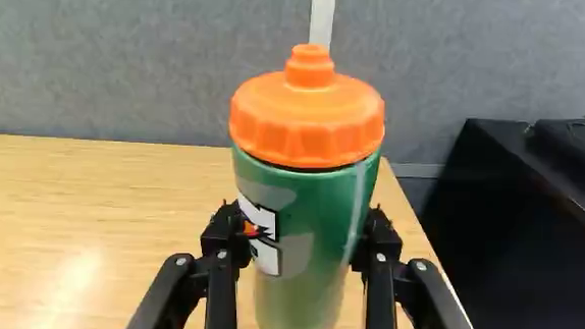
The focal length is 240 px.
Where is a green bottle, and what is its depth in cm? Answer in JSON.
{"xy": [306, 121], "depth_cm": 8.6}
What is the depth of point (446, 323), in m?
0.093
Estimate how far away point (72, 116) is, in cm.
55.3
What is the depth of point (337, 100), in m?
0.096
